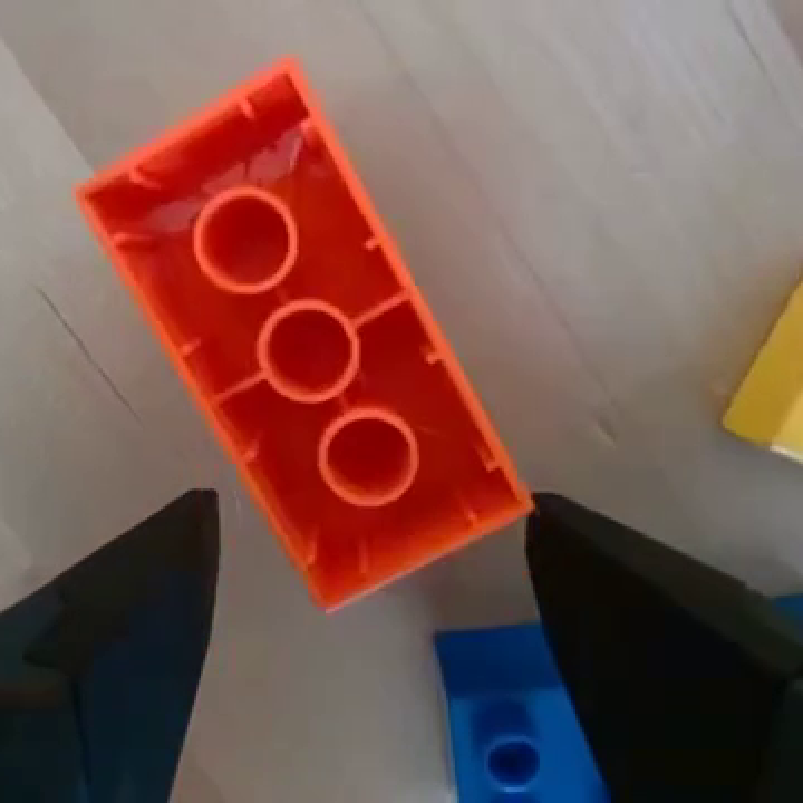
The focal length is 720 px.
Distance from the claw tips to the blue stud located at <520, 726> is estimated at four centimetres.
